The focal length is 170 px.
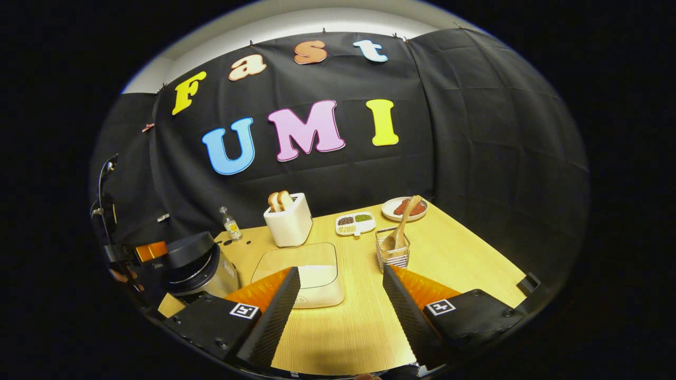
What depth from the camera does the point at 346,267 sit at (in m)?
0.441

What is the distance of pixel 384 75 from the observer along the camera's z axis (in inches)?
29.64

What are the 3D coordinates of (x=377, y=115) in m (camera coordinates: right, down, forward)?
(0.211, -0.495, 0.820)

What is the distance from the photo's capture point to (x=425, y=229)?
0.526 m

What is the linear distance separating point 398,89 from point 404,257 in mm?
1022

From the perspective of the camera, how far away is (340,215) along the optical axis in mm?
790

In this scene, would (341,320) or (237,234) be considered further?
(237,234)

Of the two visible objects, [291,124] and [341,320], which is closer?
[341,320]

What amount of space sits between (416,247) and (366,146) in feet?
2.057

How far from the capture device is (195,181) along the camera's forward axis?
68.4cm

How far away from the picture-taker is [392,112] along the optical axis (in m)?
0.831

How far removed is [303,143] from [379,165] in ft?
1.398

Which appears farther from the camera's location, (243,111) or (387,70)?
(387,70)

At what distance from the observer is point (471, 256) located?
332 millimetres

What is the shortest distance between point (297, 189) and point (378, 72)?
3.060 ft

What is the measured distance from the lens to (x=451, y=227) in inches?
19.42

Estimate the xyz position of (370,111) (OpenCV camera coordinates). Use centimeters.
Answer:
(17.1, -51.5, 80.6)

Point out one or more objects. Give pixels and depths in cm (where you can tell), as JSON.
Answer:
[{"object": "wooden spoon", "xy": [400, 229], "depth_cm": 39.4}, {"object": "chopstick holder", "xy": [393, 254], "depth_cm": 36.3}, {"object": "rice tray", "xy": [306, 274]}]
